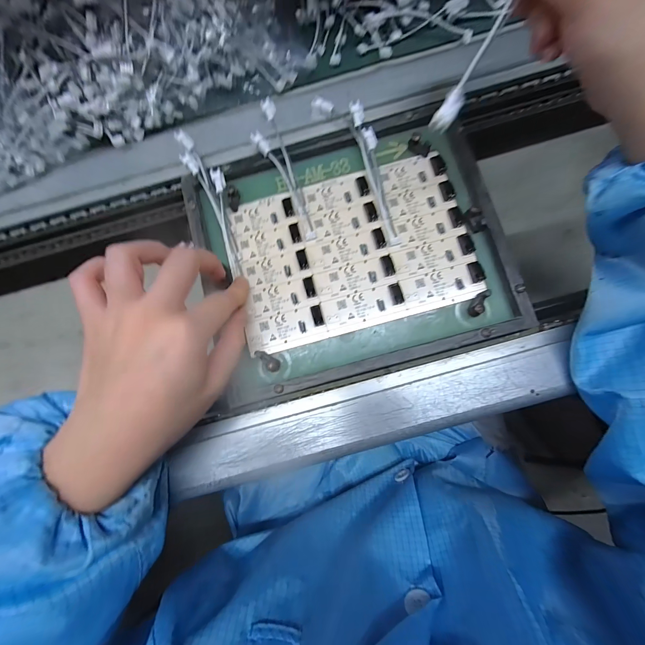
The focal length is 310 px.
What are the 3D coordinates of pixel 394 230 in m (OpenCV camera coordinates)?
(0.059, -0.076, 0.253)

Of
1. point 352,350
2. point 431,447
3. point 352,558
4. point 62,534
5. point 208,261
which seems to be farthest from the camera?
point 431,447

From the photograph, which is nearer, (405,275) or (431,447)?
(405,275)

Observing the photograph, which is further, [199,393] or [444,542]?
[444,542]

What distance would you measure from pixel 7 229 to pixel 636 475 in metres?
0.526

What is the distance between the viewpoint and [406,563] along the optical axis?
0.254 meters

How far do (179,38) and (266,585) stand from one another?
442 millimetres

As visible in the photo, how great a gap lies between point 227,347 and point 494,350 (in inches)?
7.79

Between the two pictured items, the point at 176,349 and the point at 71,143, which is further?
the point at 71,143

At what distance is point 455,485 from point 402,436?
15.2 cm

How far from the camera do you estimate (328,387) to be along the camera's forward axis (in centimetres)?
24.1

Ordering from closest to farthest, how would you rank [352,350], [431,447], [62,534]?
[62,534] < [352,350] < [431,447]

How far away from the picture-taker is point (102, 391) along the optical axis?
170mm

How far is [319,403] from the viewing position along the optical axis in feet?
0.757

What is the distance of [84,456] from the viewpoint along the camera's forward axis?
0.166m

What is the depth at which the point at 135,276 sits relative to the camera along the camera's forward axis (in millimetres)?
177

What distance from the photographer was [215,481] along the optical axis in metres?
0.224

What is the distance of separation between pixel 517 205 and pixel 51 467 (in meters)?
0.478

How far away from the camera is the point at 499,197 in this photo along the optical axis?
37.4 centimetres

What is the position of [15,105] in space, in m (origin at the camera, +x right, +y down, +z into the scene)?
(-0.241, -0.170, 0.241)

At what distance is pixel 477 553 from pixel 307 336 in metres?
0.211

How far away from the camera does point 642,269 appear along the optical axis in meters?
0.198

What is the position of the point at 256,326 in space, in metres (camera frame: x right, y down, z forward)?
(-0.054, 0.004, 0.250)
